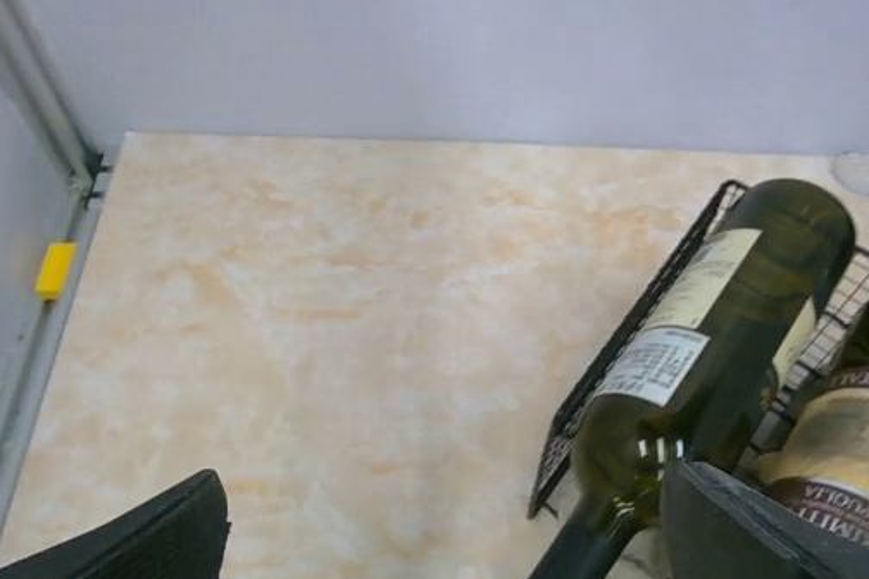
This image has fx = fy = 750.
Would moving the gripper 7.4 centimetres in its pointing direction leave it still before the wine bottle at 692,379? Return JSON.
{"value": true}
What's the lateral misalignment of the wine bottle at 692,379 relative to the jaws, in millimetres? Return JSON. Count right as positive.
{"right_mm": 107}
